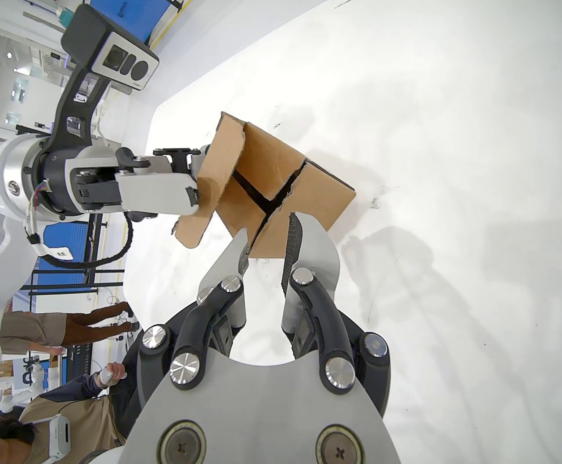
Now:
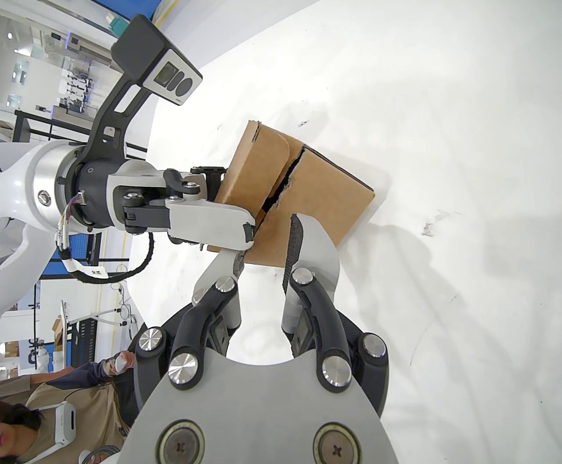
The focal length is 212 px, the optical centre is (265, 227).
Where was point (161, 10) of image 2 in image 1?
[157, 31]
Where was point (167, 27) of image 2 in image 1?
[163, 48]
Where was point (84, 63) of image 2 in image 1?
hidden
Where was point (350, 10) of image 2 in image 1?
[315, 23]
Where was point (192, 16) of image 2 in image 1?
[187, 37]
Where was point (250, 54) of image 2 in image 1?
[234, 66]
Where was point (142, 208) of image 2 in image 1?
moved
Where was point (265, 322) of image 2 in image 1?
[250, 305]
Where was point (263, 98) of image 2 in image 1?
[246, 103]
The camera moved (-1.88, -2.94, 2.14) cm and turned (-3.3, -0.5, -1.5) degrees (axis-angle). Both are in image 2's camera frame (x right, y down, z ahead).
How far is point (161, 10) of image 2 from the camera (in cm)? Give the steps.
In image 1: (157, 31)
Lens distortion: too large to triangulate
Estimated depth ≈ 262.8 cm
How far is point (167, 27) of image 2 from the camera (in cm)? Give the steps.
In image 1: (163, 48)
Lens distortion: too large to triangulate
Estimated depth ≈ 240.9 cm
